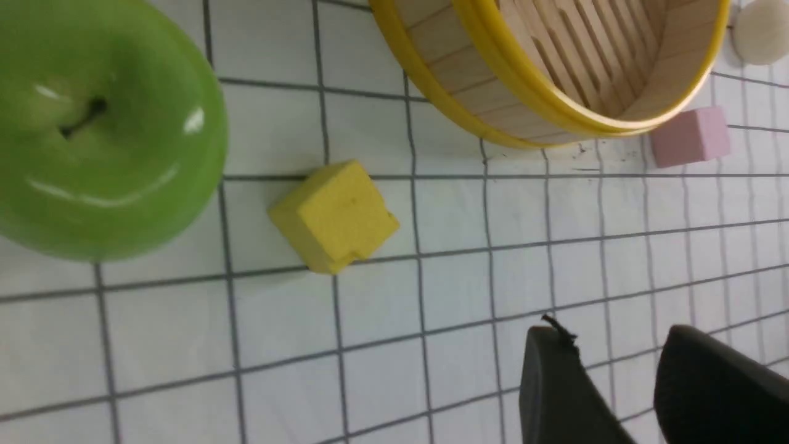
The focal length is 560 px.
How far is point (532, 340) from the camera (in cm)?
10.9
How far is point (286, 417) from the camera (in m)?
0.25
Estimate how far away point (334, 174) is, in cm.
22.1
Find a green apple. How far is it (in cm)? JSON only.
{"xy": [105, 130], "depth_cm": 14.7}
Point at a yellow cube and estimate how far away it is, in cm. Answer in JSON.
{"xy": [332, 216], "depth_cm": 21.8}
